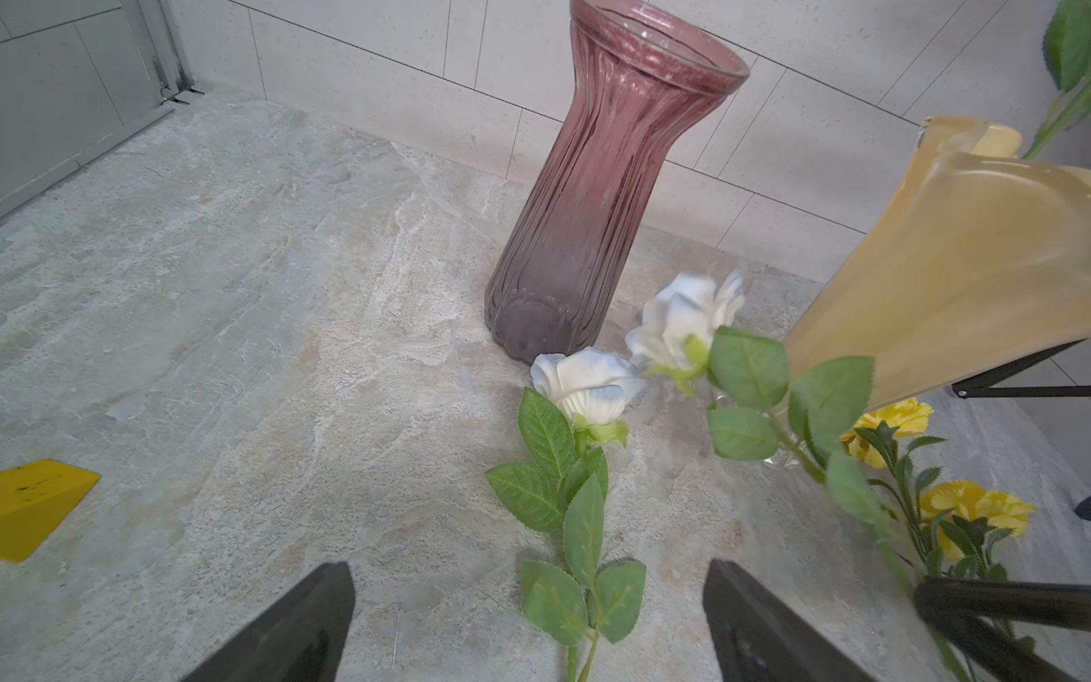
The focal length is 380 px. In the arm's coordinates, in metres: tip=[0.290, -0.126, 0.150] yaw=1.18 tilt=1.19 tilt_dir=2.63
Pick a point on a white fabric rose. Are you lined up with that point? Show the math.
White fabric rose: pixel (588, 382)
Where the gripper would land, going straight down: (453, 638)
Error right in the image: about 0.068 m
Error up in the image: about 0.132 m
Image right, in the arm's axes = (cos(yaw), sin(yaw)) = (cos(1.18), sin(1.18)) = (0.381, 0.925)
Image up, in the arm's axes = (-sin(yaw), cos(yaw)) = (-0.925, 0.381)
Move = error right * image right + error up * image up = 0.068 * (0.381, 0.925) + 0.132 * (-0.925, 0.381) = (-0.096, 0.113) m
New position = tip + move = (0.290, -0.126) + (-0.096, 0.113) = (0.194, -0.013) m
Length of the move = sqrt((-0.096)^2 + 0.113^2) = 0.148 m
Lined up (within 0.02 m)? 0.148 >= 0.02, so no
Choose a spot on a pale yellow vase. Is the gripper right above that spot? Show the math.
Pale yellow vase: pixel (960, 290)
Where the gripper would land, going straight down: (453, 638)
Error right in the image: about 0.218 m
Error up in the image: about 0.128 m
Image right, in the arm's axes = (cos(yaw), sin(yaw)) = (cos(1.18), sin(1.18)) = (0.381, 0.925)
Image up, in the arm's axes = (-sin(yaw), cos(yaw)) = (-0.925, 0.381)
Move = error right * image right + error up * image up = 0.218 * (0.381, 0.925) + 0.128 * (-0.925, 0.381) = (-0.035, 0.250) m
New position = tip + move = (0.290, -0.126) + (-0.035, 0.250) = (0.255, 0.124) m
Length of the move = sqrt((-0.035)^2 + 0.250^2) = 0.252 m
Lined up (within 0.02 m)? 0.252 >= 0.02, so no
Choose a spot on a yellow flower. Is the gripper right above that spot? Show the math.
Yellow flower: pixel (907, 415)
Where the gripper would land, going straight down: (453, 638)
Error right in the image: about 0.382 m
Error up in the image: about 0.160 m
Image right, in the arm's axes = (cos(yaw), sin(yaw)) = (cos(1.18), sin(1.18)) = (0.381, 0.925)
Image up, in the arm's axes = (-sin(yaw), cos(yaw)) = (-0.925, 0.381)
Move = error right * image right + error up * image up = 0.382 * (0.381, 0.925) + 0.160 * (-0.925, 0.381) = (-0.002, 0.414) m
New position = tip + move = (0.290, -0.126) + (-0.002, 0.414) = (0.288, 0.288) m
Length of the move = sqrt((-0.002)^2 + 0.414^2) = 0.414 m
Lined up (within 0.02 m)? 0.414 >= 0.02, so no
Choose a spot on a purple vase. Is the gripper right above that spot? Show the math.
Purple vase: pixel (657, 72)
Where the gripper would land, going straight down: (453, 638)
Error right in the image: about 0.038 m
Error up in the image: about 0.175 m
Image right, in the arm's axes = (cos(yaw), sin(yaw)) = (cos(1.18), sin(1.18)) = (0.381, 0.925)
Image up, in the arm's axes = (-sin(yaw), cos(yaw)) = (-0.925, 0.381)
Move = error right * image right + error up * image up = 0.038 * (0.381, 0.925) + 0.175 * (-0.925, 0.381) = (-0.147, 0.102) m
New position = tip + move = (0.290, -0.126) + (-0.147, 0.102) = (0.143, -0.024) m
Length of the move = sqrt((-0.147)^2 + 0.102^2) = 0.179 m
Lined up (within 0.02 m)? 0.179 >= 0.02, so no
